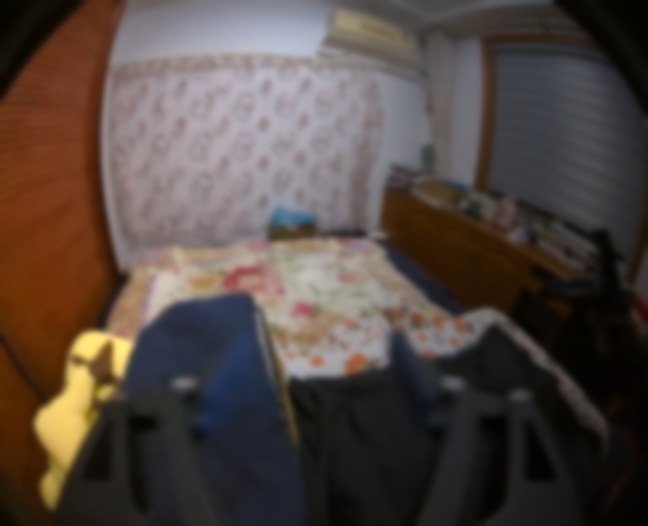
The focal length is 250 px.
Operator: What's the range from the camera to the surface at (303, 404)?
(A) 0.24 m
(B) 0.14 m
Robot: (A)
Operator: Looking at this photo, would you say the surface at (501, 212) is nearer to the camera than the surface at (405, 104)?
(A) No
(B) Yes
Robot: (B)
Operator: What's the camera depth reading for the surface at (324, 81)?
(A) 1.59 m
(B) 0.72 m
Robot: (A)
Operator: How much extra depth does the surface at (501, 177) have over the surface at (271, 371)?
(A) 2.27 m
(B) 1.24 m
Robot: (B)
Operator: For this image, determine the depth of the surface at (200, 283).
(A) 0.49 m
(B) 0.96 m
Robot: (B)
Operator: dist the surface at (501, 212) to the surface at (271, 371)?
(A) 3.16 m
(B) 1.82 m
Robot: (B)
